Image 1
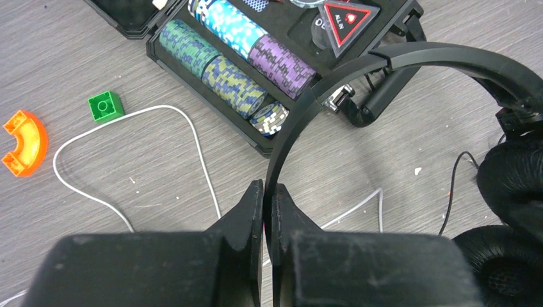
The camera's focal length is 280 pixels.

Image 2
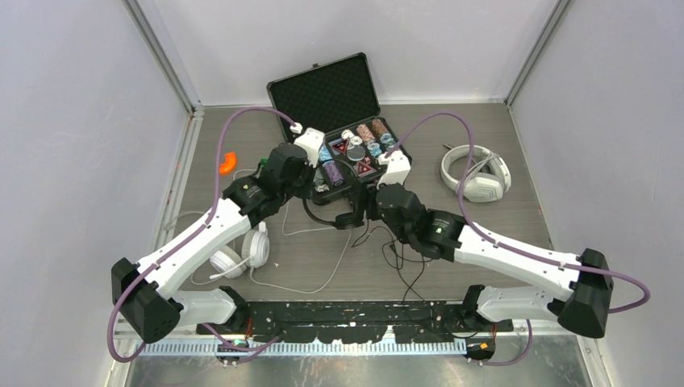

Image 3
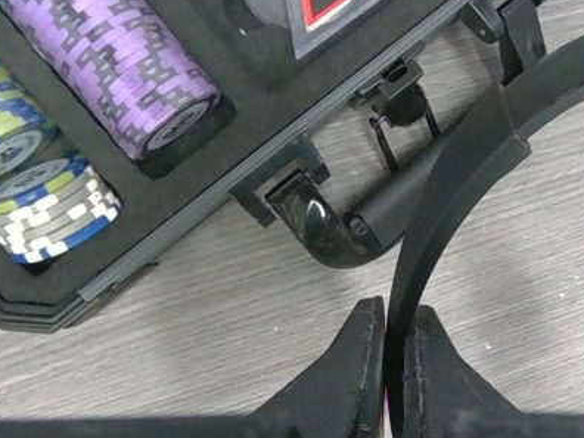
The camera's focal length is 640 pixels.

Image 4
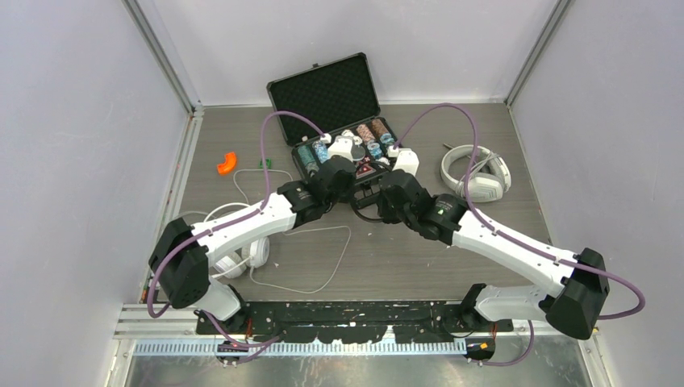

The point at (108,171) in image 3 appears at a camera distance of 238 mm.
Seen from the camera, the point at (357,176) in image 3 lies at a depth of 292 mm.
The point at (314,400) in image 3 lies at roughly 88 mm from the camera.
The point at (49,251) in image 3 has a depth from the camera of 224 mm.
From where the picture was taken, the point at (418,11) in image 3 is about 246 mm away.
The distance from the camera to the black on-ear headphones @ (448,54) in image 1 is 99 mm.
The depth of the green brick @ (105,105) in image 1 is 364 mm.
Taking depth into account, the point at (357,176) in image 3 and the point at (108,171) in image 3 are 108 mm apart.
